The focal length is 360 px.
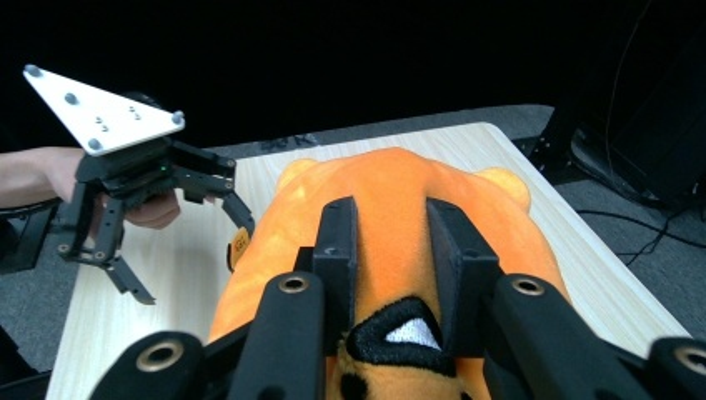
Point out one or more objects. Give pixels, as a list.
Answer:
- orange plush toy [392,207]

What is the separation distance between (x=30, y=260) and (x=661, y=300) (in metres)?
2.023

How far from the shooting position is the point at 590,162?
153.3 cm

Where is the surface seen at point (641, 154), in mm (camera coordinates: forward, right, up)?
(1393, 1122, 177)

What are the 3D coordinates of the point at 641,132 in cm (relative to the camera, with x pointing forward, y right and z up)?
(136.2, 109.7, 25.6)

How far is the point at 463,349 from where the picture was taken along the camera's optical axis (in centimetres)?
7.4

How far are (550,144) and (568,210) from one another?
1.203 meters

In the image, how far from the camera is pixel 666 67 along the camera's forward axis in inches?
48.37

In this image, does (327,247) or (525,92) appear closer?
(327,247)

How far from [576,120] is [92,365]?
1.676 m

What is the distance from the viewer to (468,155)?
1.817 feet

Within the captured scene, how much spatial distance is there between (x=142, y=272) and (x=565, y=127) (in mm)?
1574

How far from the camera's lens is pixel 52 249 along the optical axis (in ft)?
3.824

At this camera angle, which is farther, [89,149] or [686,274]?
[686,274]

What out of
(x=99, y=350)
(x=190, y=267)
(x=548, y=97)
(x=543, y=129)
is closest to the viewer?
(x=99, y=350)

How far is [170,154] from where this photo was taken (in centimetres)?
30.0

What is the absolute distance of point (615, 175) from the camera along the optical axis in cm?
149.8

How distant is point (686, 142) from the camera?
1.273 metres
